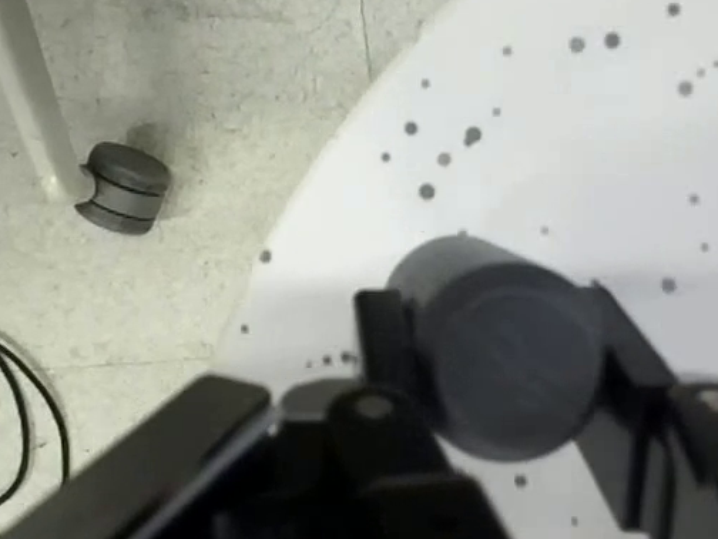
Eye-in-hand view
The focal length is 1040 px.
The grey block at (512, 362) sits 14.7 cm from the camera.
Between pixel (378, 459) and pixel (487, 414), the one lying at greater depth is pixel (487, 414).
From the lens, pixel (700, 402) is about 13.0 cm away.
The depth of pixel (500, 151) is 20.5 cm.
